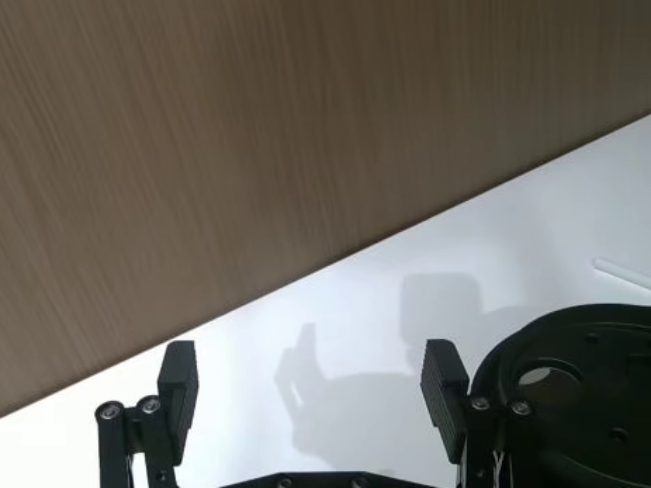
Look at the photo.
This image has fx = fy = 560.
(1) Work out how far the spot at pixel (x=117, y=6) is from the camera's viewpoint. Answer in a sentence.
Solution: The spot at pixel (x=117, y=6) has a depth from the camera of 302 millimeters.
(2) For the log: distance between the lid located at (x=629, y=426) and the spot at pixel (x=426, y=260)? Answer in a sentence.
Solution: The lid located at (x=629, y=426) and the spot at pixel (x=426, y=260) are 261 millimeters apart.
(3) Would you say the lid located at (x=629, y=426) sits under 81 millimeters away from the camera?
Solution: nope
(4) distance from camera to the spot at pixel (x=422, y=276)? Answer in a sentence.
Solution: From the lens, the spot at pixel (x=422, y=276) is about 402 millimeters away.
